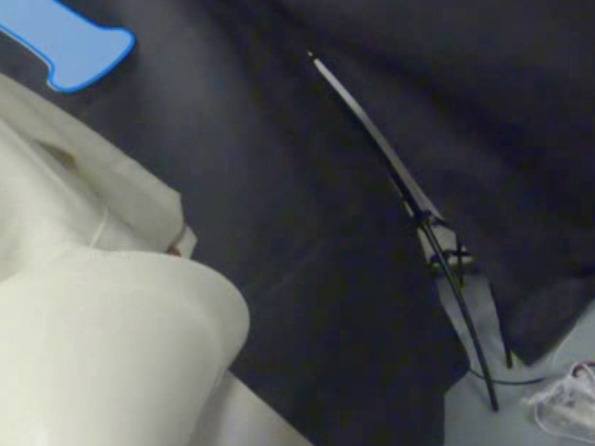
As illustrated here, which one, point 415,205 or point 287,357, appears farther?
point 415,205

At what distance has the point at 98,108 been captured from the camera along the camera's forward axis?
47.8cm

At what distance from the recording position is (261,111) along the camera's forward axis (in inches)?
21.38

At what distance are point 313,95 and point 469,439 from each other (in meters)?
0.68

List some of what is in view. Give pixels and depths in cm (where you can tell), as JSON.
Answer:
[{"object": "black cloth wall", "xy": [316, 91], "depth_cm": 60.9}, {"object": "white garment steamer", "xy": [88, 405]}]

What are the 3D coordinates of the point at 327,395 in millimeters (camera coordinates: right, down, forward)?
(47, 232, 544)

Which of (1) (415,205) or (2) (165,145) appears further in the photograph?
(1) (415,205)

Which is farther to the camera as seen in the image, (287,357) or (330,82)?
(330,82)

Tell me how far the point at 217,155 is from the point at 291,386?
0.31 m

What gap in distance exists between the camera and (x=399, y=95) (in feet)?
2.12

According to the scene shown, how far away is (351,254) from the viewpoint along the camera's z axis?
595 millimetres

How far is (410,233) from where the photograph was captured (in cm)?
71.1

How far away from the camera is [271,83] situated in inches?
22.02

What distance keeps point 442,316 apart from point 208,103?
1.676ft

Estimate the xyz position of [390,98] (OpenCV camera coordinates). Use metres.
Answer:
(0.148, -0.206, 0.653)

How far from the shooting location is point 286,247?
0.54 metres

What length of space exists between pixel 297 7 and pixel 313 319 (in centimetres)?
47.3

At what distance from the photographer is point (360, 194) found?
2.059 feet
